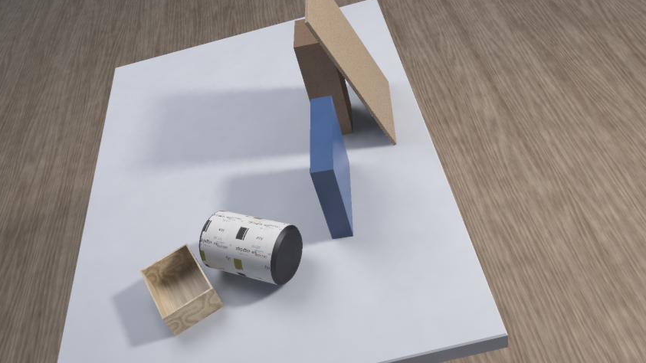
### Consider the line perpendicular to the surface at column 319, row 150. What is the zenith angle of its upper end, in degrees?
around 0°

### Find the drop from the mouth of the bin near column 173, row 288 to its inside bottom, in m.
around 0.04 m

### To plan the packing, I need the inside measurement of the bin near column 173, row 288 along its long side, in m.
around 0.08 m

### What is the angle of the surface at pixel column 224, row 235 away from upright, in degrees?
around 69°

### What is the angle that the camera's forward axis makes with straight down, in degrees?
around 45°

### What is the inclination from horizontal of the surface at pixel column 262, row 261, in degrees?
around 53°

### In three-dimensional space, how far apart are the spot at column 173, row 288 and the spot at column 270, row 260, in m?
around 0.16 m

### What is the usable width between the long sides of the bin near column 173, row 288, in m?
around 0.06 m

